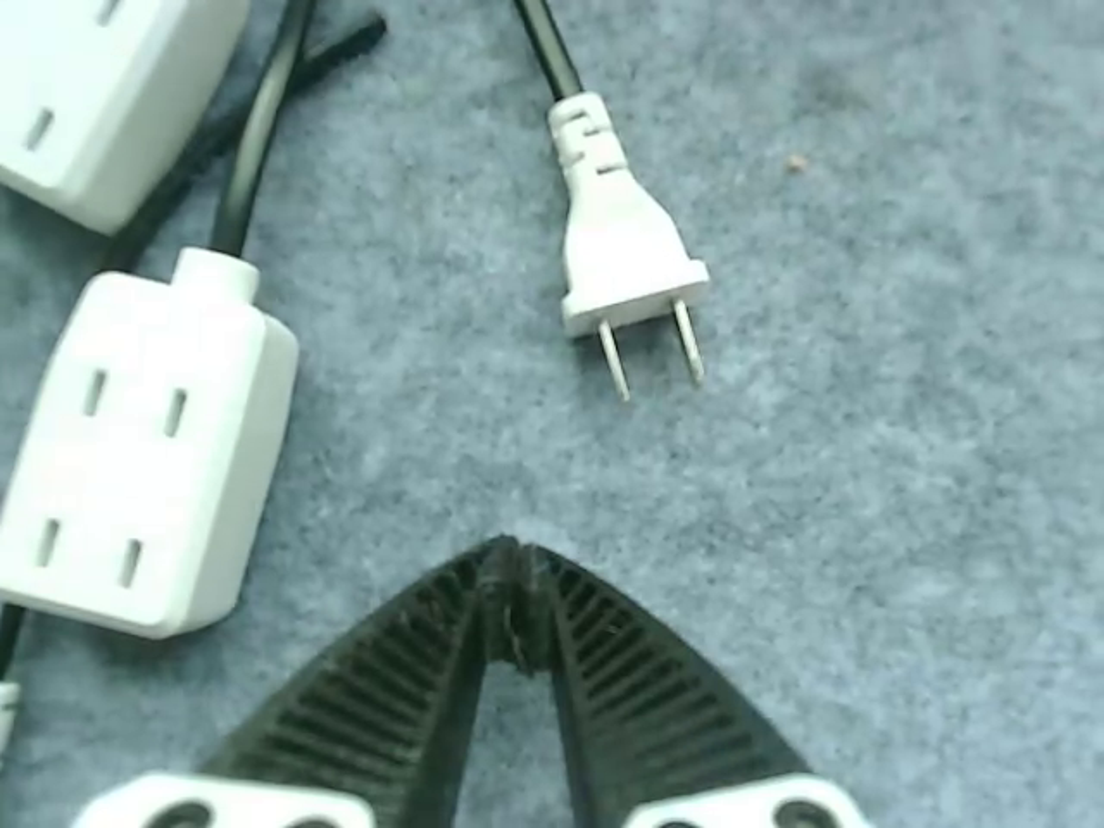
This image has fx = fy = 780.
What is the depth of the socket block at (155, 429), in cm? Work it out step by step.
Actual size ≈ 5.7 cm
Opposite edges: (99, 623), (207, 251)
Apparent size = √((207 - 99)² + (623 - 251)²) = 387 px
Distance from the camera = focal length × actual size / apparent size = 780 × 5.7 / 387 = 11.5 cm
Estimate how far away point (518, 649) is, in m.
0.112
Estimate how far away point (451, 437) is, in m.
0.131
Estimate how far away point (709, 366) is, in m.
0.133
